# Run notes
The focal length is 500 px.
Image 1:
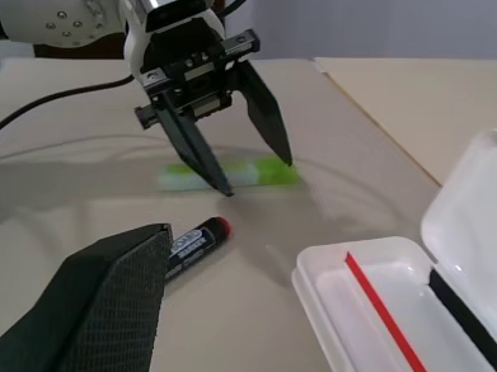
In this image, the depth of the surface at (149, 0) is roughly 25.8 centimeters.
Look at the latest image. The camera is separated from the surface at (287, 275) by 32.9 centimeters.
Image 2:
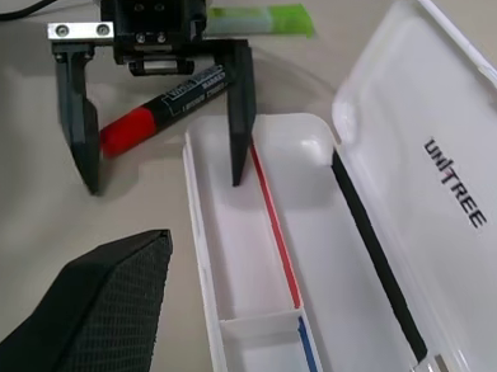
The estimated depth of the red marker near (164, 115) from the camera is 31.1 centimeters.
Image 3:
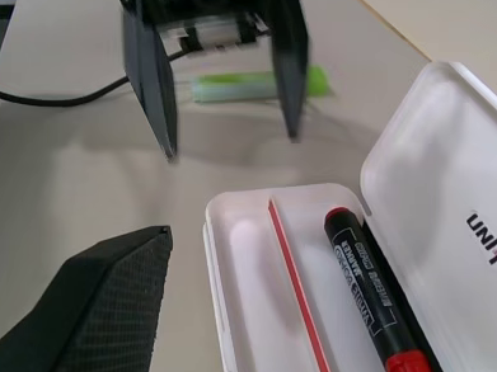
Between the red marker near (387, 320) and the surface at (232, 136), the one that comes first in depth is the red marker near (387, 320).
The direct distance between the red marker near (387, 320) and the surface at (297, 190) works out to 9.8 centimeters.
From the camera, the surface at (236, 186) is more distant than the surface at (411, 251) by 8.0 centimeters.
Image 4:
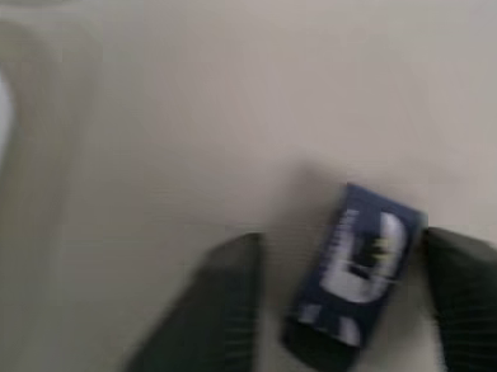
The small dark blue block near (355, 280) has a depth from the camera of 8.4 centimeters.
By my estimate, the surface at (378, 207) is 8.6 centimeters from the camera.
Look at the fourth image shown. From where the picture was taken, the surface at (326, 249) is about 8.7 centimeters away.
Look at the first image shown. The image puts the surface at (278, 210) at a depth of 39.6 centimeters.
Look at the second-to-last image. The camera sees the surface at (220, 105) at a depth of 39.0 centimeters.
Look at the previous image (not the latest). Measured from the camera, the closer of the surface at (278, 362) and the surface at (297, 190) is the surface at (278, 362).
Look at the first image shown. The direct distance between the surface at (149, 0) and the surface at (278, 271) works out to 18.1 centimeters.
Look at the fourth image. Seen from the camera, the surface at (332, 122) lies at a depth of 10.2 centimeters.
